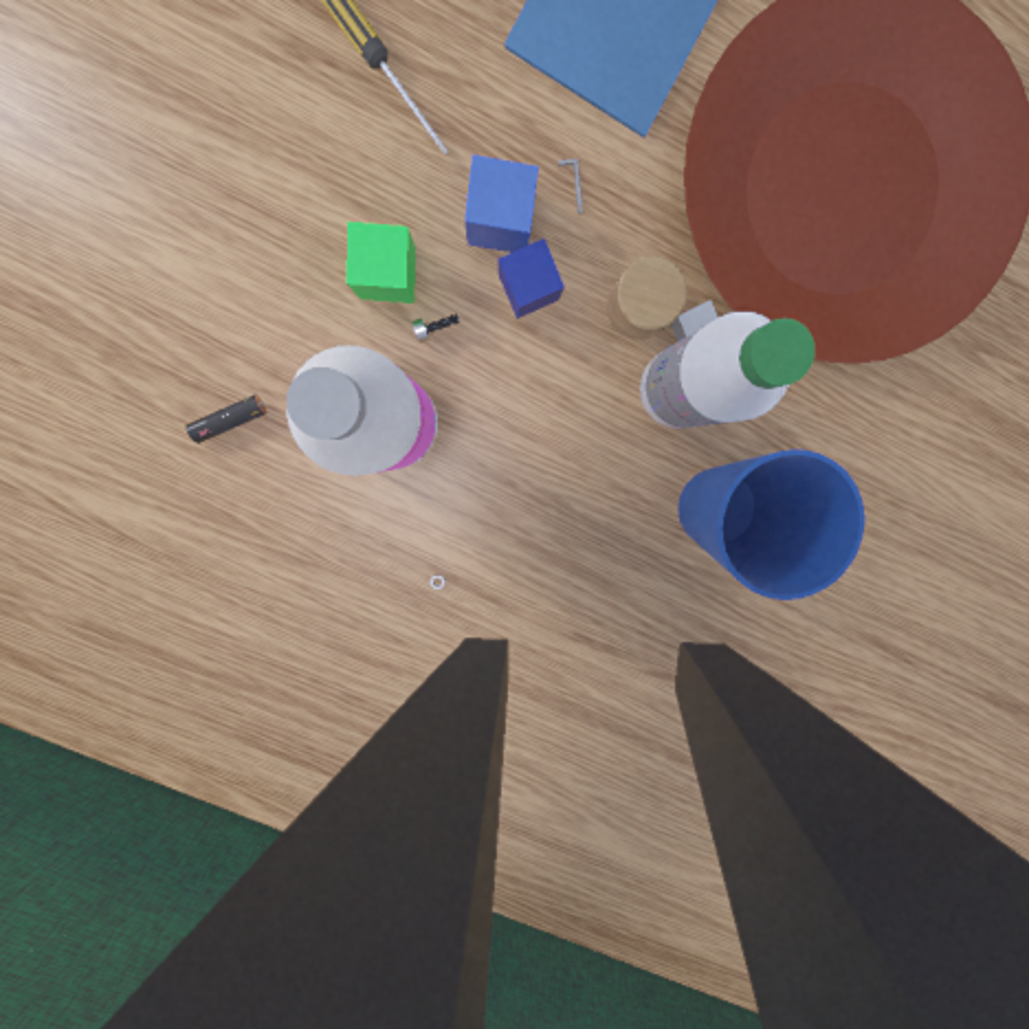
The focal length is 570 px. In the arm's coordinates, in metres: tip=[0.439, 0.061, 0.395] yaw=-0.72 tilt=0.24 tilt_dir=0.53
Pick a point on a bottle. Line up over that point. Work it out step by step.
Bottle: pixel (344, 407)
Going straight down, the gripper lands at: (517, 502)
Gap right in the picture ≈ -0.080 m
Gap up in the picture ≈ 0.053 m
Picture right, in the arm's axes = (cos(yaw), sin(yaw)) = (cos(-0.72), sin(-0.72)) = (0.752, -0.659)
Picture up, in the arm's axes = (-sin(yaw), cos(yaw)) = (0.659, 0.752)
Move = gap right · picture right + gap up · picture up = -0.080 · (0.752, -0.659) + 0.053 · (0.659, 0.752) = (-0.025, 0.093) m
Goal = tip + move = (0.439, 0.061) + (-0.025, 0.093) = (0.414, 0.154) m
Distance to move = √((-0.025)² + 0.093²) = 0.096 m
Lined up before the move (within 0.02 m)? 0.096 ≥ 0.02, so no
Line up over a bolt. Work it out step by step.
Bolt: pixel (429, 326)
Going straight down, the gripper lands at: (517, 502)
Gap right in the picture ≈ -0.061 m
Gap up in the picture ≈ 0.118 m
Picture right, in the arm's axes = (cos(yaw), sin(yaw)) = (cos(-0.72), sin(-0.72)) = (0.752, -0.659)
Picture up, in the arm's axes = (-sin(yaw), cos(yaw)) = (0.659, 0.752)
Move = gap right · picture right + gap up · picture up = -0.061 · (0.752, -0.659) + 0.118 · (0.659, 0.752) = (0.032, 0.129) m
Goal = tip + move = (0.439, 0.061) + (0.032, 0.129) = (0.471, 0.190) m
Distance to move = √(0.032² + 0.129²) = 0.133 m
Lined up before the move (within 0.02 m)? 0.133 ≥ 0.02, so no
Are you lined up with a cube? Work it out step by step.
Cube: pixel (530, 278)
Going straight down, the gripper lands at: (517, 502)
Gap right in the picture ≈ 0.006 m
Gap up in the picture ≈ 0.145 m
Picture right, in the arm's axes = (cos(yaw), sin(yaw)) = (cos(-0.72), sin(-0.72)) = (0.752, -0.659)
Picture up, in the arm's axes = (-sin(yaw), cos(yaw)) = (0.659, 0.752)
Move = gap right · picture right + gap up · picture up = 0.006 · (0.752, -0.659) + 0.145 · (0.659, 0.752) = (0.100, 0.105) m
Goal = tip + move = (0.439, 0.061) + (0.100, 0.105) = (0.539, 0.166) m
Distance to move = √(0.100² + 0.105²) = 0.145 m
Lined up (within 0.02 m)? 0.145 ≥ 0.02, so no
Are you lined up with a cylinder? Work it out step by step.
Cylinder: pixel (647, 297)
Going straight down, the gripper lands at: (517, 502)
Gap right in the picture ≈ 0.080 m
Gap up in the picture ≈ 0.134 m
Picture right, in the arm's axes = (cos(yaw), sin(yaw)) = (cos(-0.72), sin(-0.72)) = (0.752, -0.659)
Picture up, in the arm's axes = (-sin(yaw), cos(yaw)) = (0.659, 0.752)
Move = gap right · picture right + gap up · picture up = 0.080 · (0.752, -0.659) + 0.134 · (0.659, 0.752) = (0.148, 0.048) m
Goal = tip + move = (0.439, 0.061) + (0.148, 0.048) = (0.587, 0.109) m
Distance to move = √(0.148² + 0.048²) = 0.156 m
Lined up (within 0.02 m)? 0.156 ≥ 0.02, so no
